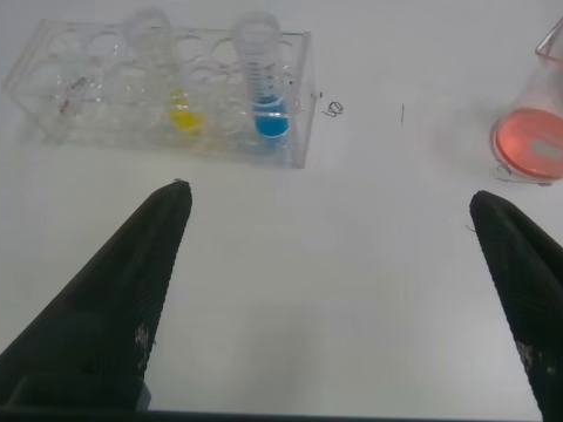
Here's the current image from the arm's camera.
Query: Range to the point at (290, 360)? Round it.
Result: I'd estimate 0.27 m.
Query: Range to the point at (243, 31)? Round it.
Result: I'd estimate 0.24 m.
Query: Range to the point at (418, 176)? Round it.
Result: I'd estimate 0.32 m.
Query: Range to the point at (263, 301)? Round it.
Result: I'd estimate 0.29 m.
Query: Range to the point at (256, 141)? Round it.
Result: I'd estimate 0.34 m.
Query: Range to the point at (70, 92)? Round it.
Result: I'd estimate 0.39 m.
